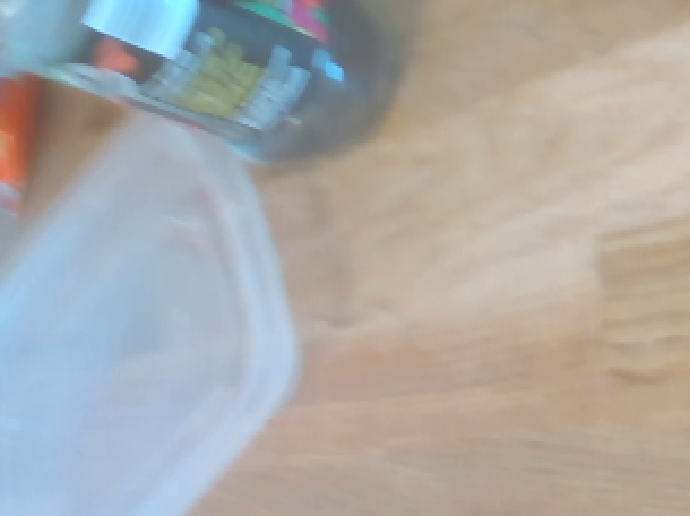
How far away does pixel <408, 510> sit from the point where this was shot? Roughly 41.0 cm.
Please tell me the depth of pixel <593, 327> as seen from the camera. Roughly 37.4 cm.
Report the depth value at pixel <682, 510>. Roughly 34.5 cm.
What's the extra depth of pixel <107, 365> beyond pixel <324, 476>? Roughly 9.6 cm.
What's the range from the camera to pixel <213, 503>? Roughly 47.5 cm.
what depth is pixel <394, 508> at Roughly 41.4 cm.
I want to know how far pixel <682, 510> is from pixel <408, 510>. Roughly 9.3 cm.
